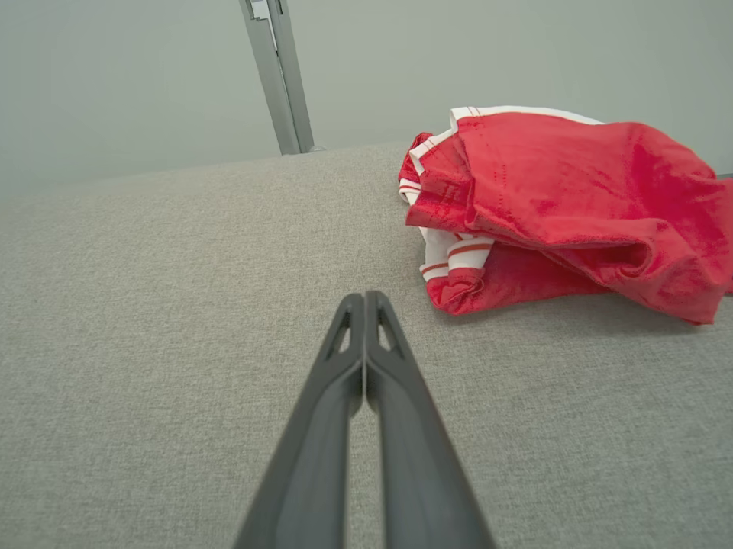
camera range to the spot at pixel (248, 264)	10.1 in
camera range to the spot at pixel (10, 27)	20.7 in
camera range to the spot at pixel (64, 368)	8.2 in
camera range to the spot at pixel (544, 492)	5.9 in
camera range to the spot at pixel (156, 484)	6.4 in
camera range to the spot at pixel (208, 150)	26.9 in
